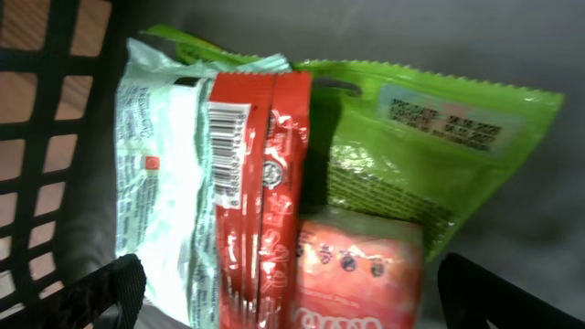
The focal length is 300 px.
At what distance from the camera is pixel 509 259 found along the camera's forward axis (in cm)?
11.3

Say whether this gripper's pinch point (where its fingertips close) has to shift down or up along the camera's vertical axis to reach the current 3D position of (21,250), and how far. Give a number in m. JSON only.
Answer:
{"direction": "down", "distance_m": 0.020}

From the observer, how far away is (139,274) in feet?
0.307

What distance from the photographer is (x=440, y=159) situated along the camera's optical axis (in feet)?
0.350

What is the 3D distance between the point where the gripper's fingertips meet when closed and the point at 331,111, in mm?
60

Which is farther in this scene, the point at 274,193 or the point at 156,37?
the point at 156,37

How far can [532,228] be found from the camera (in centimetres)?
10.8

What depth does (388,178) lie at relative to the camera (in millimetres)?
109

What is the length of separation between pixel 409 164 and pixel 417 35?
0.047 meters

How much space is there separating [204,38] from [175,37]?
0.50 inches

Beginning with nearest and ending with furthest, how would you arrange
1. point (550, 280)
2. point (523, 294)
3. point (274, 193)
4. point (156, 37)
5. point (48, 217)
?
point (523, 294) → point (274, 193) → point (550, 280) → point (156, 37) → point (48, 217)

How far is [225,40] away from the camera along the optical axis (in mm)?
134

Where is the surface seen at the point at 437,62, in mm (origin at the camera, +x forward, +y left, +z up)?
(105, -51, 37)

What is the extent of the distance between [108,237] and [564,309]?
9.67 inches

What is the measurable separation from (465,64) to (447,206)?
51 millimetres

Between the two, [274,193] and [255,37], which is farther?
[255,37]

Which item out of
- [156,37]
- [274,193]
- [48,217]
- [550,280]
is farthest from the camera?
[48,217]

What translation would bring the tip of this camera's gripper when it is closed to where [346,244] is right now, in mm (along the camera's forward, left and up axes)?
(-6, -17, 10)

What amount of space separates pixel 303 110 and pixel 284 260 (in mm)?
46

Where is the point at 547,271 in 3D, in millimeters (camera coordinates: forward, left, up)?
(109, -94, -40)

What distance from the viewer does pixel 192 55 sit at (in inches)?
5.22

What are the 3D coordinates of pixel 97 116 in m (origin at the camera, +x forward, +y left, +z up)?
(0.169, 0.113, 0.028)

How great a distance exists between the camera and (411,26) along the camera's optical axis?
0.106 meters

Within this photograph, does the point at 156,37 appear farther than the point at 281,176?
Yes

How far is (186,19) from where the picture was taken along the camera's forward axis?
0.457 feet

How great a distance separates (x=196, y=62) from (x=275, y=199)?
0.079m

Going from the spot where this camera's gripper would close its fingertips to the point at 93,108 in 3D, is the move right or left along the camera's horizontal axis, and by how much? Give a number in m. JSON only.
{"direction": "left", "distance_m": 0.113}
